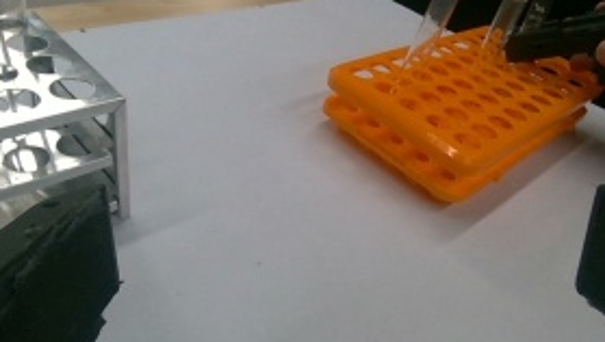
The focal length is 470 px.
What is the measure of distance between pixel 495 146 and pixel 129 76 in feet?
0.884

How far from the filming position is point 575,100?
37.7 cm

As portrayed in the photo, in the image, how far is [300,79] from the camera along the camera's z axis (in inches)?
16.33

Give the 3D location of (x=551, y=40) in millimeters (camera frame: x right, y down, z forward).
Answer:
(197, -103, 377)

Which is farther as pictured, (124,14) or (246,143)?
(124,14)

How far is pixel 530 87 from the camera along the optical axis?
14.75 inches

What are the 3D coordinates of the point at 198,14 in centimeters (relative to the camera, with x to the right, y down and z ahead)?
(-11.5, -17.4, 52.8)

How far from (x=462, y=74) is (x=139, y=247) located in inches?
10.59

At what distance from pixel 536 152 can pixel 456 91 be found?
0.110 meters

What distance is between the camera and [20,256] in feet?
0.208

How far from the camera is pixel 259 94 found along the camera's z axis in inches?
15.03

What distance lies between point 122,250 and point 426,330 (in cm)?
15.9

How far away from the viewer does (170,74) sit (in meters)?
0.379

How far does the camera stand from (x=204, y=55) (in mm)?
415

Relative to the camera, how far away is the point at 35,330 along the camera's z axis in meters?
0.064

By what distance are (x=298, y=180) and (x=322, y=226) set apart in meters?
0.042

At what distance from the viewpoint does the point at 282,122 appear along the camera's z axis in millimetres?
357

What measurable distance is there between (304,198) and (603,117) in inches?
14.20

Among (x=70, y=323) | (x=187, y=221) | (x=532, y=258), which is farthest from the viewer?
(x=532, y=258)

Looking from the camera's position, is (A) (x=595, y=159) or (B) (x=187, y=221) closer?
(B) (x=187, y=221)

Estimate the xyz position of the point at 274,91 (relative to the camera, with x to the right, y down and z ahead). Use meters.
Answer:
(-0.023, -0.065, 0.390)

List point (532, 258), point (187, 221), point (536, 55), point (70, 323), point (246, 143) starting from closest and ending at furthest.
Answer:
point (70, 323) → point (187, 221) → point (532, 258) → point (246, 143) → point (536, 55)

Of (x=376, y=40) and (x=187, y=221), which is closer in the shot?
(x=187, y=221)
